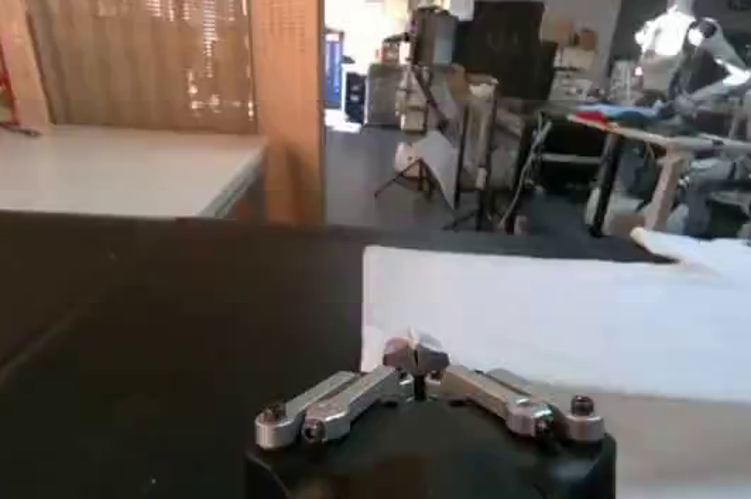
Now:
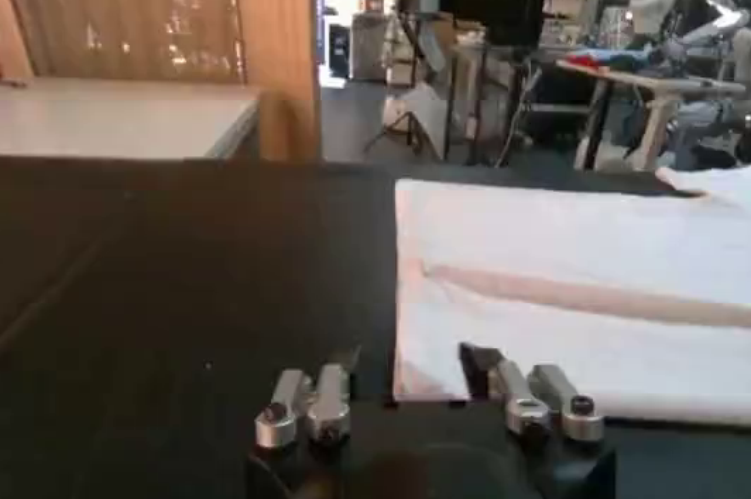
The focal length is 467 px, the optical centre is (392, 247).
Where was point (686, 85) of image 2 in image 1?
[697, 142]
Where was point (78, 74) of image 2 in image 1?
[93, 121]
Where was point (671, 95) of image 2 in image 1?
[682, 152]
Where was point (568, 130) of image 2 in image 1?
[579, 180]
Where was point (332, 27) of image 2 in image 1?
[349, 75]
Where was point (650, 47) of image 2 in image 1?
[660, 103]
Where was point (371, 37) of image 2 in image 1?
[387, 85]
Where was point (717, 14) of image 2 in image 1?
[727, 73]
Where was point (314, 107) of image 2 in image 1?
[319, 158]
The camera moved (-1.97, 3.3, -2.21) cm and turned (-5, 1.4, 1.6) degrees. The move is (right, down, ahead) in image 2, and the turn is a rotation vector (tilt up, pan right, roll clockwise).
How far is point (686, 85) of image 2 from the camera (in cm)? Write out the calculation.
Match in image 1: (697, 142)
Lens distortion: small
Without the rotation = (697, 142) rotated by (5, -1.4, -1.6) degrees = (685, 92)
Parallax in y = 92 - 85 = 7 px, too small to triangulate
Depth: about 152.5 cm
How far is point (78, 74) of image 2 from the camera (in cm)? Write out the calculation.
Match in image 1: (93, 121)
Lens distortion: small
Without the rotation = (93, 121) rotated by (5, -1.4, -1.6) degrees = (64, 83)
Parallax in x = 64 - 78 = -14 px
Pixels from centre = 64 - 392 = -328 px
Depth = (focal length * move right - pixels from centre * move ahead) / parallax = (467 * (-1.97) - (-328) * (-2.21)) / (-14) = (-919.99 - 724.88) / (-14) = -1644.87 / (-14) = 117.5 cm
